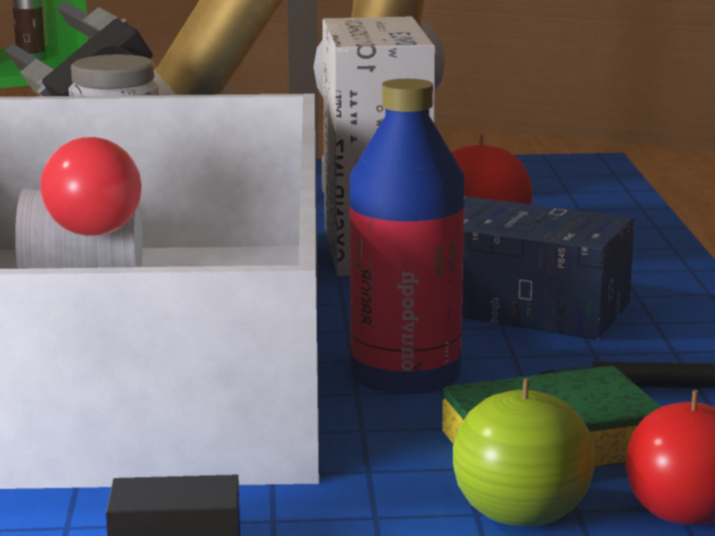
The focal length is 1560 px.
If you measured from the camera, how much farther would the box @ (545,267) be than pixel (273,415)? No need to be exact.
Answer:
About 205mm
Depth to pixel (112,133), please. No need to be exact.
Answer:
About 1164mm
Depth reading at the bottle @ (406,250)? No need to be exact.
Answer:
About 909mm
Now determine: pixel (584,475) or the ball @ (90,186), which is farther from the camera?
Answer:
The ball @ (90,186)
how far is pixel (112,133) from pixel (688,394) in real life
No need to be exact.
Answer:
About 478mm
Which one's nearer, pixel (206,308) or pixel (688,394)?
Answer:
Pixel (206,308)
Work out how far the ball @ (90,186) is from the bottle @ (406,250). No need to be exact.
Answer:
About 230mm
